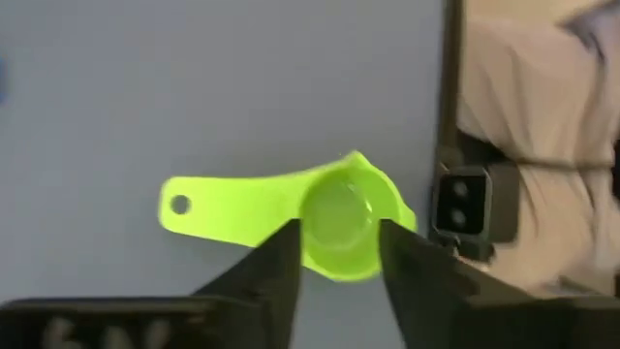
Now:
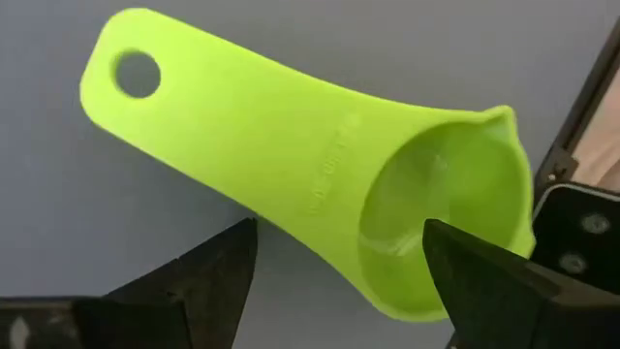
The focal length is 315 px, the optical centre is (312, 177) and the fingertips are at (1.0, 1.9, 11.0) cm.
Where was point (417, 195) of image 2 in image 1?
[347, 207]
